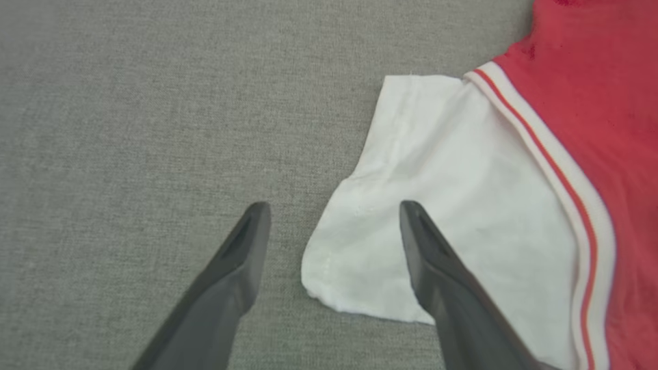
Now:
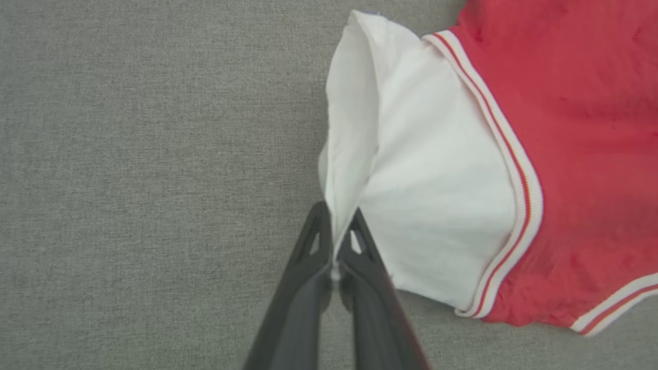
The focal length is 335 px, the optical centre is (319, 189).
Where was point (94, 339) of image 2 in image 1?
out of view
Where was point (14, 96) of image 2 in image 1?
[42, 86]
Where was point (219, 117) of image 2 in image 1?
[269, 129]
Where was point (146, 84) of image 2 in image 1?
[191, 86]
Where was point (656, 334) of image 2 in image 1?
out of view
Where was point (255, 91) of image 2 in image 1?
[314, 105]
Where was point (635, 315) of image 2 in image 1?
out of view
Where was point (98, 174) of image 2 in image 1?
[118, 180]
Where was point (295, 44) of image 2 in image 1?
[363, 60]
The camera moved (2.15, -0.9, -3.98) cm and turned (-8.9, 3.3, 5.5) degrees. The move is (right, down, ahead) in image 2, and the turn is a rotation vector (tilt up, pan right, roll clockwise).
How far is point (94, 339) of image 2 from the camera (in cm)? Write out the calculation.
Same point in image 1: out of view, so can't triangulate
Depth by eye ≈ 16.4 cm
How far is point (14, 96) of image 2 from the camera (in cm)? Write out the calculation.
Same point in image 1: (42, 86)
Lens distortion: too large to triangulate
Depth by eye ≈ 19.1 cm
